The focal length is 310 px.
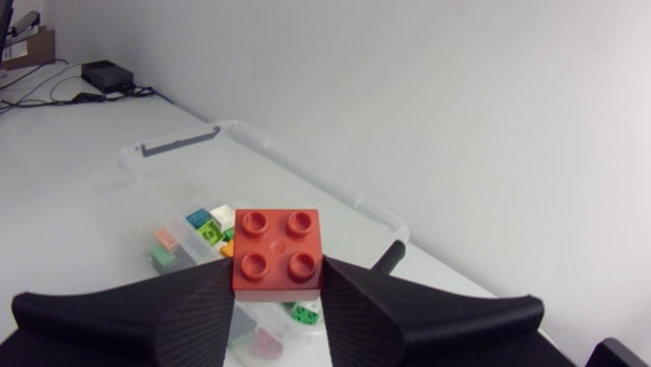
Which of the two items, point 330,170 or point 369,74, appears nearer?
point 369,74

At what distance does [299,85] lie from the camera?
2.004 ft

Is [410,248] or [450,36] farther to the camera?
[410,248]

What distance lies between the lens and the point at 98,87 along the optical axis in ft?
2.497

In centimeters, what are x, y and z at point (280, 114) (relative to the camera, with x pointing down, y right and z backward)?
(-15.3, -9.7, -66.0)

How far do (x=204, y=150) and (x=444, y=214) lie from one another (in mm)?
443

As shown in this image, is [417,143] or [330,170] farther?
[330,170]

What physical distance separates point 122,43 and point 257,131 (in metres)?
0.923

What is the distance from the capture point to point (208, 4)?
2.084 ft

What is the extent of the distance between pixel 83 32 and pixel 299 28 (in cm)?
125.6

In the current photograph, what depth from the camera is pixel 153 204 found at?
9.36 inches

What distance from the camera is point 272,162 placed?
38.6 centimetres

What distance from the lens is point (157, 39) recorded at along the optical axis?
0.767m

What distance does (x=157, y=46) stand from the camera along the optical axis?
0.777 meters

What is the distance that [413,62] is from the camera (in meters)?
0.489

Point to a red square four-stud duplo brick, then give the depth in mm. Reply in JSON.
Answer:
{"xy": [276, 253], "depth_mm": 100}

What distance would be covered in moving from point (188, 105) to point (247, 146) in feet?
1.699

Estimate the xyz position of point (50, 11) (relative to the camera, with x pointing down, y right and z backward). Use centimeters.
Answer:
(-123.5, -184.8, -119.0)
